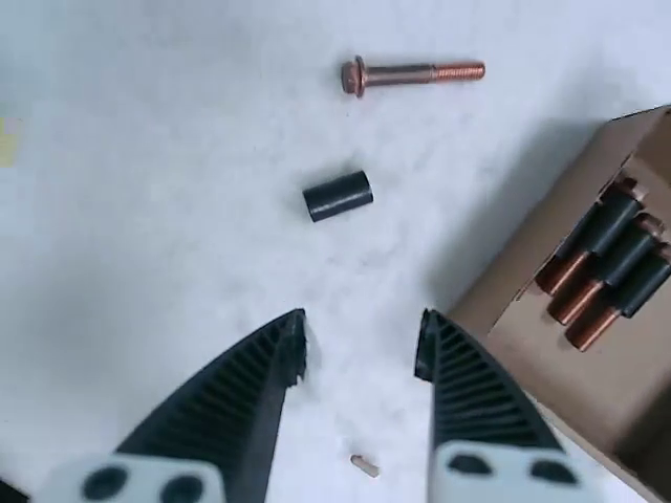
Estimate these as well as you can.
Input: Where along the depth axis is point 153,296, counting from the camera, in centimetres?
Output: 25.1 centimetres or so.
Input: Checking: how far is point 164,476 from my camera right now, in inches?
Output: Depth: 2.8 inches.
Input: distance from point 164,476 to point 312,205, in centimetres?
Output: Around 17.0 centimetres.
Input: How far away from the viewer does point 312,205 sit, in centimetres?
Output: I'd estimate 23.1 centimetres.
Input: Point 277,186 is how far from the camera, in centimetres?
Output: I'd say 24.4 centimetres.
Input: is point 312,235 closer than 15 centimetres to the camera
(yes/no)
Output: no
